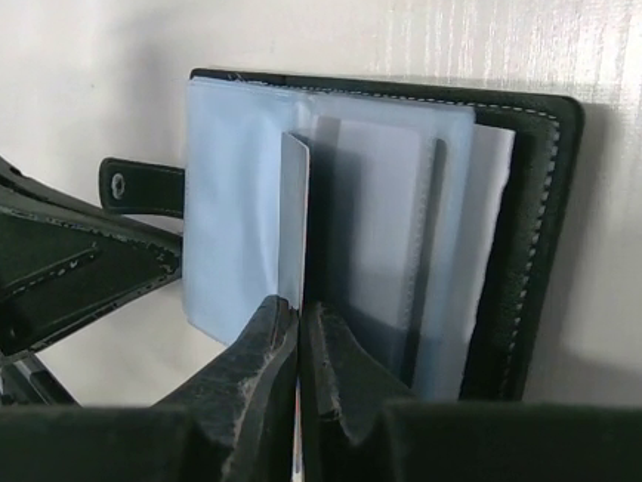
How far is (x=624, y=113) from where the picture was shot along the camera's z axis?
0.120 meters

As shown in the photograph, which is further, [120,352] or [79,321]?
[120,352]

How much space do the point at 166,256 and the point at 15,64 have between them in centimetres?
28.4

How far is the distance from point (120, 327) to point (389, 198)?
0.223 metres

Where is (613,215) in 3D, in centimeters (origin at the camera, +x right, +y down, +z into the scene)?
(6.2, -0.5, 12.3)

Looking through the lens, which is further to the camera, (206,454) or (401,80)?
(401,80)

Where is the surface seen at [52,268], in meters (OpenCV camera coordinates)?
(-0.097, 0.010, 0.206)

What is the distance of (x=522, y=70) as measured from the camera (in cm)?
13.5

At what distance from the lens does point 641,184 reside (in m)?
0.119

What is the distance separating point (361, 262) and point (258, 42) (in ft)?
0.328

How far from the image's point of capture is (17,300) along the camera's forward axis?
20.7 cm

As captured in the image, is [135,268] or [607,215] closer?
[607,215]

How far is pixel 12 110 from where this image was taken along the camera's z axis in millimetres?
423

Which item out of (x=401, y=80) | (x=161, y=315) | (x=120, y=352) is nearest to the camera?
(x=401, y=80)

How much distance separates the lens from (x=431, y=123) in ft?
0.432

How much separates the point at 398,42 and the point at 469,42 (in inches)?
0.90

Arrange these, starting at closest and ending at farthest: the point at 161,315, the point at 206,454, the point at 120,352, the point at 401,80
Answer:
the point at 206,454, the point at 401,80, the point at 161,315, the point at 120,352

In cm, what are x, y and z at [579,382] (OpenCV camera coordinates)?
(5.9, 3.2, 13.1)

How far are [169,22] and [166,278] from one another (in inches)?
4.35

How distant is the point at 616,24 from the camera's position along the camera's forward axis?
120mm

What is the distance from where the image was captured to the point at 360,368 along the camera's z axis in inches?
3.76

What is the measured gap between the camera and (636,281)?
121mm

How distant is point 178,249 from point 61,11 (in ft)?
0.663
